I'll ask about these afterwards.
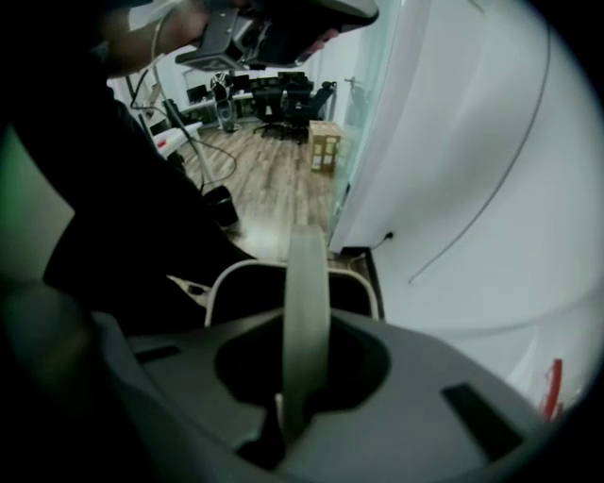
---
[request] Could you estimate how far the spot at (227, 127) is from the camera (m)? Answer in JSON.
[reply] {"result_m": 2.42}
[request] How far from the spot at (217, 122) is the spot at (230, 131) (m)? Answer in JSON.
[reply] {"result_m": 1.31}
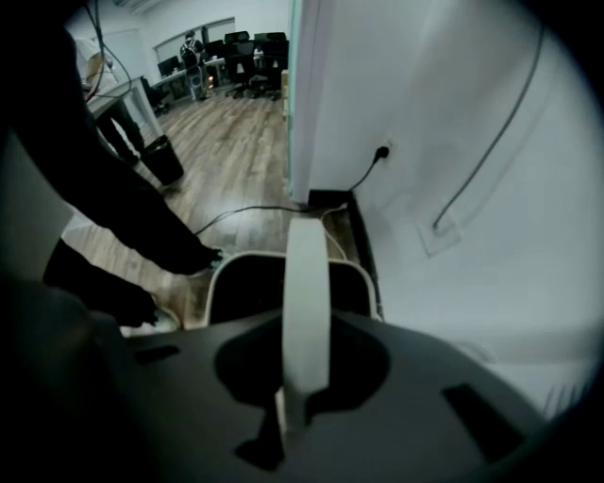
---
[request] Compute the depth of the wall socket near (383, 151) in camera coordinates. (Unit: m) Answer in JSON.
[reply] {"result_m": 0.36}
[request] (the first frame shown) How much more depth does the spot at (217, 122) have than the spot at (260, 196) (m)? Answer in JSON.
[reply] {"result_m": 1.70}
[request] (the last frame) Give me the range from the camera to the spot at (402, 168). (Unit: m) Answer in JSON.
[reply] {"result_m": 0.31}
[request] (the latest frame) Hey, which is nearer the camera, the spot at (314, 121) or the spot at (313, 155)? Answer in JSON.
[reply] {"result": "spot at (314, 121)"}
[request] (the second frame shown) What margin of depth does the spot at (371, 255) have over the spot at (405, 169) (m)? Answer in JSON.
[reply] {"result_m": 0.19}
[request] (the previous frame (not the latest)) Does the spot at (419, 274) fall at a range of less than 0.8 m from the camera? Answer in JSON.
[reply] {"result": true}
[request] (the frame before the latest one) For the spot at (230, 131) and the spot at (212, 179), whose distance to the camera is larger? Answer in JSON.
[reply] {"result": "spot at (230, 131)"}
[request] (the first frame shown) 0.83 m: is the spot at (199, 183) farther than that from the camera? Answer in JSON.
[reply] {"result": true}
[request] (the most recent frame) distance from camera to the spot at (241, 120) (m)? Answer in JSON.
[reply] {"result_m": 1.13}
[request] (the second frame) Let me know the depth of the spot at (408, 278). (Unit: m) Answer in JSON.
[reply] {"result_m": 0.31}
